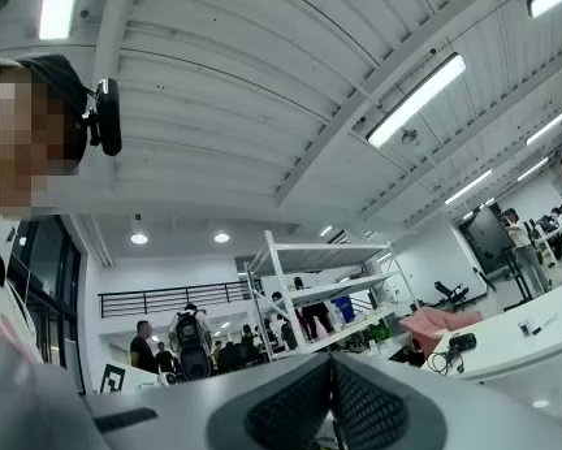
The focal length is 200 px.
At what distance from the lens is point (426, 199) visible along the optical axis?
3.776m

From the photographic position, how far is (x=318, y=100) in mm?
1712

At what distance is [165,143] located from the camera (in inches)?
67.78

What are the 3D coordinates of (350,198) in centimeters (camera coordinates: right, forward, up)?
(115.1, 318.2, 47.5)

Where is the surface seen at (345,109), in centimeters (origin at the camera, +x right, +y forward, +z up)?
(55.8, 171.7, 112.2)

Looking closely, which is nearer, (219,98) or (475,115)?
(219,98)

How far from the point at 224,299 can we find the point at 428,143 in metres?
7.503

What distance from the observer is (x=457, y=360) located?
0.466 meters

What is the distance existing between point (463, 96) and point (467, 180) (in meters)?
2.676

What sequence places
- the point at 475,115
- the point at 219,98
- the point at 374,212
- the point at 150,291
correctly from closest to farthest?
the point at 219,98, the point at 475,115, the point at 374,212, the point at 150,291

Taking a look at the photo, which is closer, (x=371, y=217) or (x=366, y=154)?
(x=366, y=154)

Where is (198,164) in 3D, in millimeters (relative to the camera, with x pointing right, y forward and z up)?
(-844, 2013, 615)

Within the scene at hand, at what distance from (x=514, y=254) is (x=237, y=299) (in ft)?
26.250

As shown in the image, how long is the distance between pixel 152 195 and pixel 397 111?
7.912ft

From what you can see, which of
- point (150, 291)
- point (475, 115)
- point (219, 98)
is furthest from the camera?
point (150, 291)

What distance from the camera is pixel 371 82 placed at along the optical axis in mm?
1470

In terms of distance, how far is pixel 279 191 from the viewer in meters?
2.604

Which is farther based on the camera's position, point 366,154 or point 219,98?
point 366,154

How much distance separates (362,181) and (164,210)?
264.3 cm

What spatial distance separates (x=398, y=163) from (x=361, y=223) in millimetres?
1356

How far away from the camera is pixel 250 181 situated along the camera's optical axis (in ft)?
7.837

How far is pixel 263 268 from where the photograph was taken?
6.378ft

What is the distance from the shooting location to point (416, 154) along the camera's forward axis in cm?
250.9
